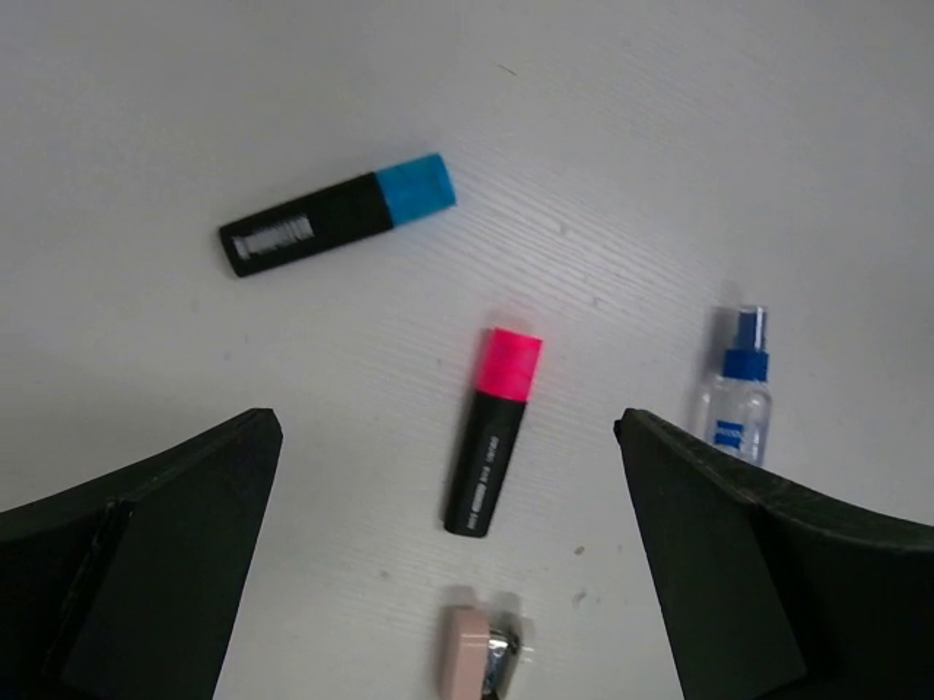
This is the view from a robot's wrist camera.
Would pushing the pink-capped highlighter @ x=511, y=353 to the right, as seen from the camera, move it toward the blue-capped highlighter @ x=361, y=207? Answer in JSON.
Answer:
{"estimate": "no"}
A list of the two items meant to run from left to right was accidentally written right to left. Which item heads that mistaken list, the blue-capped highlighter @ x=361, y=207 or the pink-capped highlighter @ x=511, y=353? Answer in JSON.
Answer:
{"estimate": "the pink-capped highlighter"}
